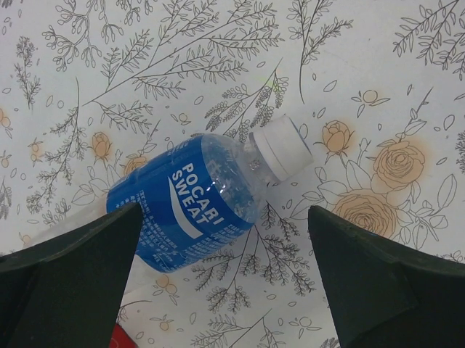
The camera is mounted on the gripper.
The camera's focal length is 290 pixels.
Measured at the fingertips, my distance to the blue-labelled bottle at pixel (x=182, y=210) is 2.2 centimeters.
The left-right offset of the bluish-white cap at pixel (x=280, y=145) with respect to the end effector is 2.8 centimeters to the right.
Measured along the approach axis, the fingertips are short of the bluish-white cap at pixel (x=280, y=145) by 2.1 centimeters.
